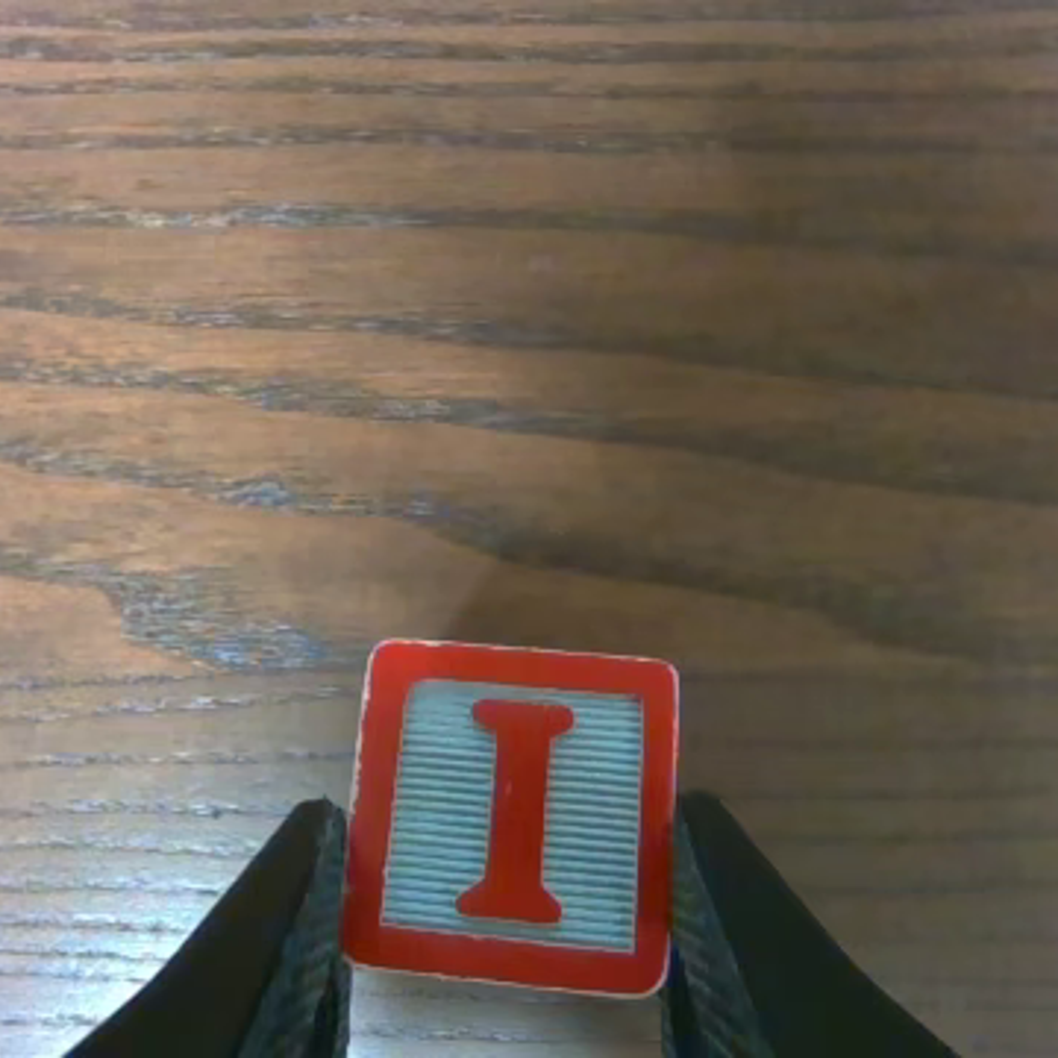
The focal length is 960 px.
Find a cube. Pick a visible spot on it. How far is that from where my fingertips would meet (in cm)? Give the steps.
Where the fingertips would meet: at (485, 874), depth ≈ 9.5 cm
Cube: at (518, 739), depth ≈ 9.0 cm
Forward = object depth - fingertip depth = 9.0 - 9.5 = -0.5 cm
Right of the fingertips ≈ 0.3 cm
Down from the fingertips ≈ -1.5 cm
Straight-line distance = √(forward² + right² + down²) = √((-0.5)² + 0.3² + (-1.5)²) = 1.6 cm
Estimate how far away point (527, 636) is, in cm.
12.1
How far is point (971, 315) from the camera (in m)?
0.12
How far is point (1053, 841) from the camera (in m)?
0.11
